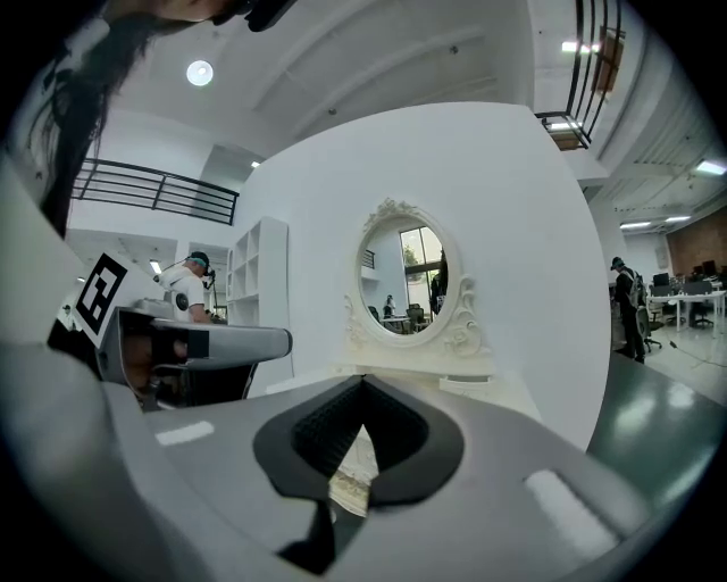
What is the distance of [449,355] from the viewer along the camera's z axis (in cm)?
44.1

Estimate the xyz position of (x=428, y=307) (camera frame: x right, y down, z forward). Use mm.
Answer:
(192, 54, 492)

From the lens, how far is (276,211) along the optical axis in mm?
928

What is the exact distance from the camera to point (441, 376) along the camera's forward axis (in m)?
0.42

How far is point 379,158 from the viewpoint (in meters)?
0.58

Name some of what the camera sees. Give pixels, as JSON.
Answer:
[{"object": "oval mirror", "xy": [409, 284]}]

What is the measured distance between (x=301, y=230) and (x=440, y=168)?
65.5cm

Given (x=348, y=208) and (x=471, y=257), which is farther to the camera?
(x=348, y=208)

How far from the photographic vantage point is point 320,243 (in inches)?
28.31

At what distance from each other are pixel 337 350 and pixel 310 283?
1.027 ft

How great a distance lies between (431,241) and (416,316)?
0.772 ft

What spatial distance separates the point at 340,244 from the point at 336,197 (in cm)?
22.6

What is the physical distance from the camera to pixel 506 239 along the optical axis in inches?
14.69

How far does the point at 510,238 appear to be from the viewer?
0.37 meters

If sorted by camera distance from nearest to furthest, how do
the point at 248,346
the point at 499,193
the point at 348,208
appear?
1. the point at 248,346
2. the point at 499,193
3. the point at 348,208

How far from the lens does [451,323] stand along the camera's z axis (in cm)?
44.4

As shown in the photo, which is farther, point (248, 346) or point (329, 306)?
point (329, 306)

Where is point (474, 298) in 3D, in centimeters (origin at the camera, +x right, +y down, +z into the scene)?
(30.0, 2.5, 42.1)
